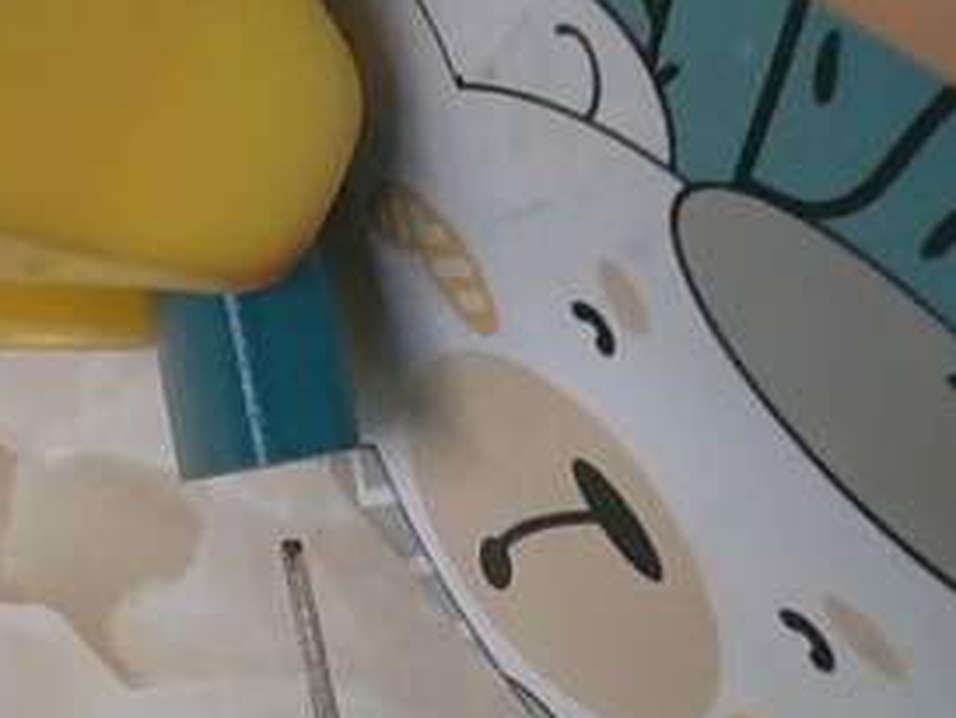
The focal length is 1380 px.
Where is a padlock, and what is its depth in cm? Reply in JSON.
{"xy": [250, 376], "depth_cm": 9.1}
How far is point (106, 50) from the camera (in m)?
0.072
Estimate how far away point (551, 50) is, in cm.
7.5
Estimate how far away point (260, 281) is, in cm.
8.9
